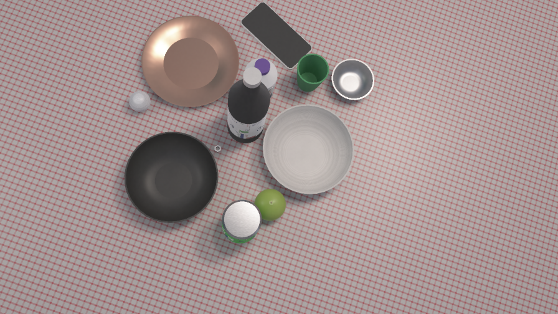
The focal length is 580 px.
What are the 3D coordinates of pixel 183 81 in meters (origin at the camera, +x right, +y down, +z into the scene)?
(-0.202, -0.159, 1.225)

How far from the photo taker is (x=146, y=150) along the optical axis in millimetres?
1163

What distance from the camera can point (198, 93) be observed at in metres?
1.217

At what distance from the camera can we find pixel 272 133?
3.897 feet

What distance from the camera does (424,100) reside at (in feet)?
4.172

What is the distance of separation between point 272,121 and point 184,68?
0.229m

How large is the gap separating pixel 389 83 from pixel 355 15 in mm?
174

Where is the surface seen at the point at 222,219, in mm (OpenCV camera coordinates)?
(-104, 115, 1068)

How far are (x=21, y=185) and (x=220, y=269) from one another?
0.428m

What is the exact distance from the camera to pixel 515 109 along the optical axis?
128.8 cm

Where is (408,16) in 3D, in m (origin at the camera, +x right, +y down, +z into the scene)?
(0.294, -0.318, 1.312)

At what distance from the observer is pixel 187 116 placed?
1214mm

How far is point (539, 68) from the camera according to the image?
1.315 m

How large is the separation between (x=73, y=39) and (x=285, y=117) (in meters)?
0.480

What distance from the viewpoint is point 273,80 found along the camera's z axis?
1.134 meters

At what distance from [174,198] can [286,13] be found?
47.7cm

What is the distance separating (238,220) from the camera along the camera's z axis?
3.502 feet

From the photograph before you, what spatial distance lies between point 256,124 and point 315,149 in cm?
18.9
